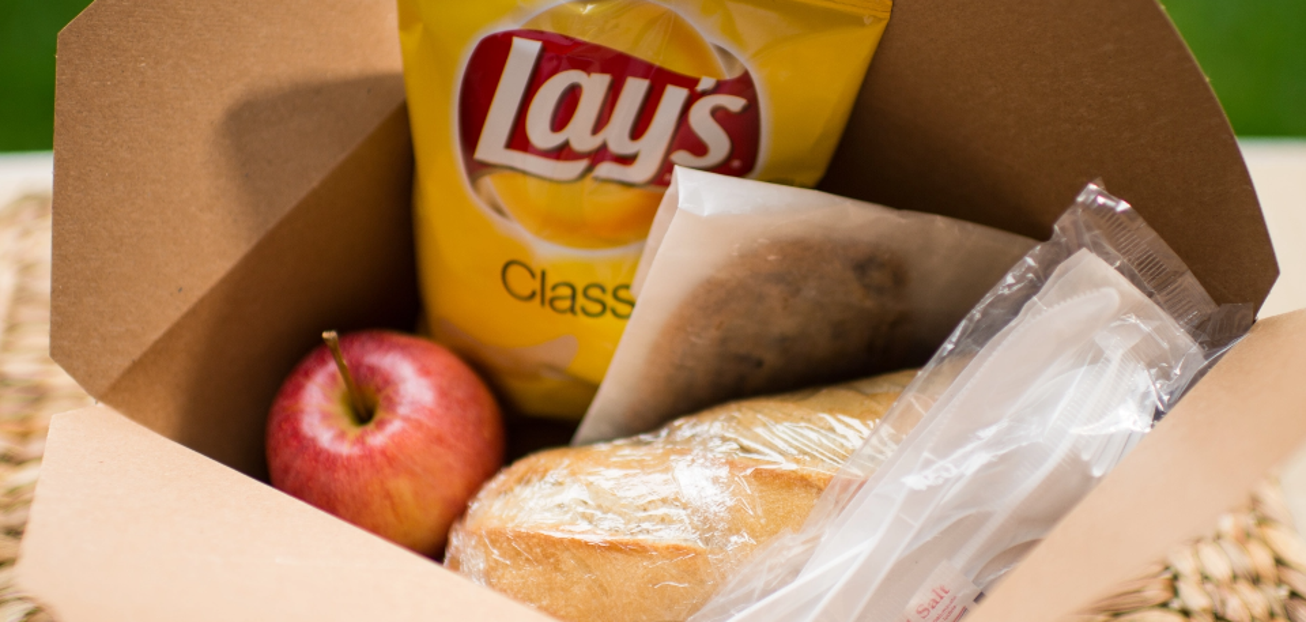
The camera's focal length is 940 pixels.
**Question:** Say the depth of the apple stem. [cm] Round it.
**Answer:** 27 centimetres

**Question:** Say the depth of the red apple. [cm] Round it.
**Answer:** 28 centimetres

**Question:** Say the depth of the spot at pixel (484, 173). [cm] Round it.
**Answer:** 28 centimetres

